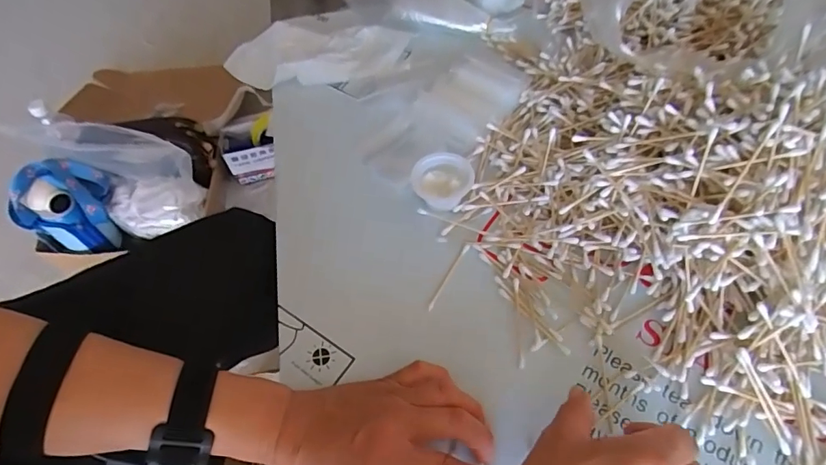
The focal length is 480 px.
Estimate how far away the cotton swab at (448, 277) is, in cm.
40.4
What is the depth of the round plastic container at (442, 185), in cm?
43.3
